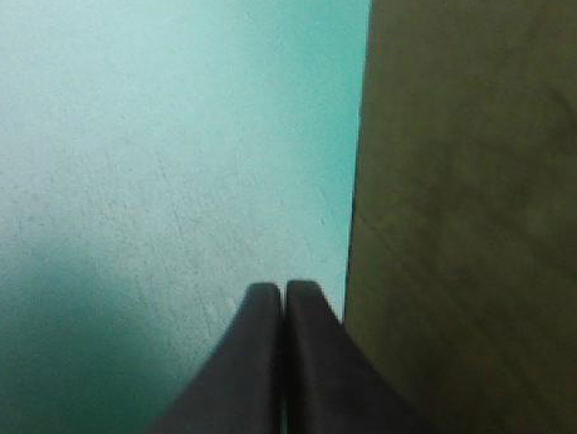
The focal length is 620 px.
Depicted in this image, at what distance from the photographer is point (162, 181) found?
0.479 m

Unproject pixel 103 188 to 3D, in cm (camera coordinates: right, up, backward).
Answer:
(-13.3, 2.1, -44.6)

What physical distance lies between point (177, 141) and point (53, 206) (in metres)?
0.124

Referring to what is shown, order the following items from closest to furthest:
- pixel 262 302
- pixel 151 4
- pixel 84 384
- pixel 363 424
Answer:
1. pixel 363 424
2. pixel 262 302
3. pixel 84 384
4. pixel 151 4

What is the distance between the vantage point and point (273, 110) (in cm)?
57.4

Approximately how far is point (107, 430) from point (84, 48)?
28.5cm

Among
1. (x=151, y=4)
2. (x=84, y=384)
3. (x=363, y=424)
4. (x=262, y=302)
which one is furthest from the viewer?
(x=151, y=4)

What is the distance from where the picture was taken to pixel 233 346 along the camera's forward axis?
0.093 metres

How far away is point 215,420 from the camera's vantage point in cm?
7.5

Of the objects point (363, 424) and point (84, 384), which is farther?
point (84, 384)

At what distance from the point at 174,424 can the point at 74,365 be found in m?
0.339

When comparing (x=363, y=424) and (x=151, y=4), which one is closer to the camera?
(x=363, y=424)

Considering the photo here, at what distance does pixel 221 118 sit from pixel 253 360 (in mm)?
474

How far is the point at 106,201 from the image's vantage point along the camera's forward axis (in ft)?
1.449

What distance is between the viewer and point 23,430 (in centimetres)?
35.7

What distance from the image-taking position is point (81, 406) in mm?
380

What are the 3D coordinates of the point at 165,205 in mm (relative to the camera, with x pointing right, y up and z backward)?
(-93, 9, -470)

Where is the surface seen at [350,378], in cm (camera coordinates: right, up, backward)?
(0.8, -2.1, -8.5)

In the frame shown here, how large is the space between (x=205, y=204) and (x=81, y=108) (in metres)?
0.119

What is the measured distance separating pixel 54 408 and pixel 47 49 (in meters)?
0.257

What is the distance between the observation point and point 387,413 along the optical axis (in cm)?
7.7

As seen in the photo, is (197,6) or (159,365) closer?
(159,365)

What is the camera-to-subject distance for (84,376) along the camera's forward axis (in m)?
0.387
